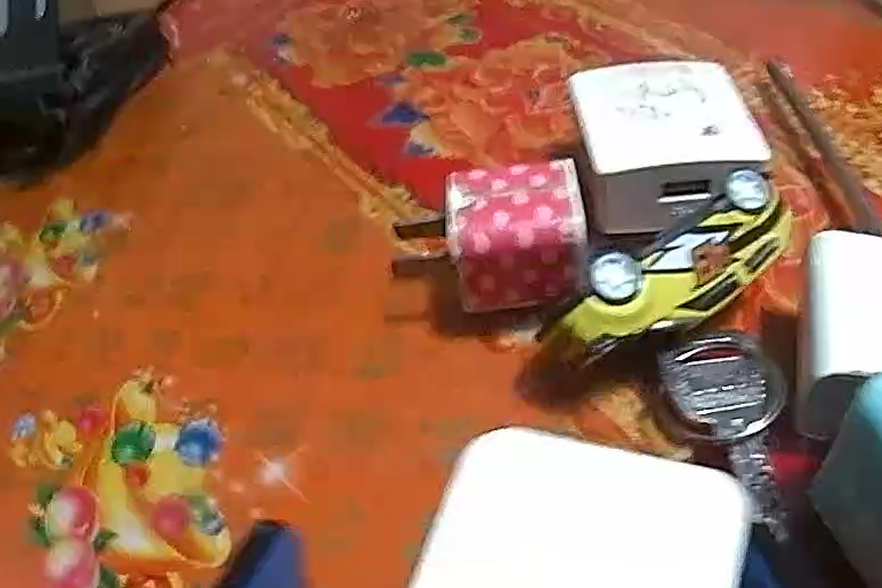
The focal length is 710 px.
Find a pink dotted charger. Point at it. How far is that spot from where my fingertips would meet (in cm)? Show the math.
Where the fingertips would meet: at (509, 527), depth ≈ 13.1 cm
Pink dotted charger: at (515, 235), depth ≈ 15.0 cm
Forward = object depth - fingertip depth = 15.0 - 13.1 = 1.9 cm
Right of the fingertips ≈ 0.1 cm
Down from the fingertips ≈ -5.8 cm
Straight-line distance = sqrt(forward^2 + right^2 + down^2) = sqrt(1.9^2 + 0.1^2 + (-5.8)^2) = 6.1 cm
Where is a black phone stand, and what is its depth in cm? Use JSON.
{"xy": [41, 70], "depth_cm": 22.6}
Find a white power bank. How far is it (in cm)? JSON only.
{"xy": [670, 132], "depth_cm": 17.2}
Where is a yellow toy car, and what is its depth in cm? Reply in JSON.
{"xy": [674, 276], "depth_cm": 13.9}
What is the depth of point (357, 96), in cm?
25.3
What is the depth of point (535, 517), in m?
0.105
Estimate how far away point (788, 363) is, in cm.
16.0
